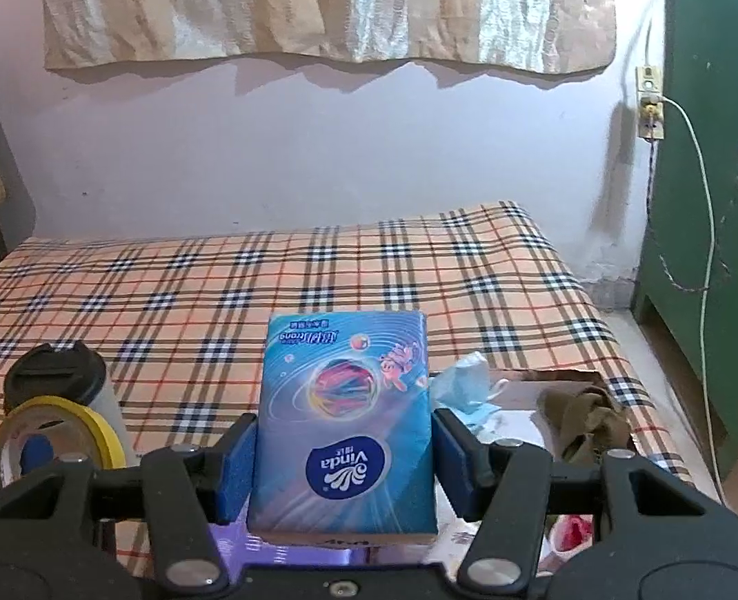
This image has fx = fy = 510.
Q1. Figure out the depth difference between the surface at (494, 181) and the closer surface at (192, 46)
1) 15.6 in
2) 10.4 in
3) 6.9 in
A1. 3) 6.9 in

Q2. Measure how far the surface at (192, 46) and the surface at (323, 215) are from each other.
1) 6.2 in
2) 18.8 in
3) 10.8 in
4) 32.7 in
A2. 2) 18.8 in

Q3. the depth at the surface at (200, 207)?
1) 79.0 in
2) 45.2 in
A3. 2) 45.2 in

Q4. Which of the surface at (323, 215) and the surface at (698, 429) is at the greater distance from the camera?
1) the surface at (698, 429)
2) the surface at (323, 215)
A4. 2) the surface at (323, 215)

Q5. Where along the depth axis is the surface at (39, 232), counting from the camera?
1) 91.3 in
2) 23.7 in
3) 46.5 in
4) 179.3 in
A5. 3) 46.5 in

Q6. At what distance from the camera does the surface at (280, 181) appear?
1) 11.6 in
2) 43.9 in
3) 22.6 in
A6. 2) 43.9 in

